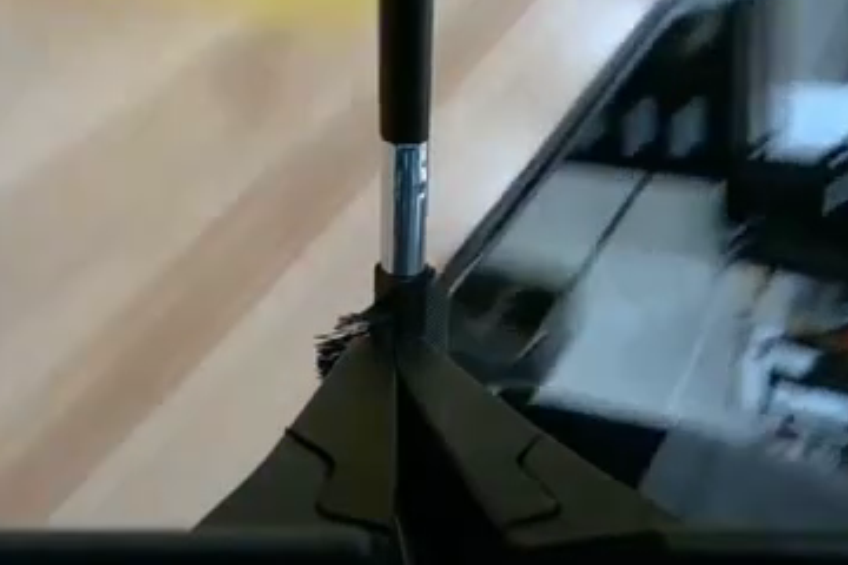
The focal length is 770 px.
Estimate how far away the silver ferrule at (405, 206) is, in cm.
10.5
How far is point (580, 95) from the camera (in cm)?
40.5
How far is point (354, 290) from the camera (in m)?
0.275
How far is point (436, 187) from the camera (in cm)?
30.7
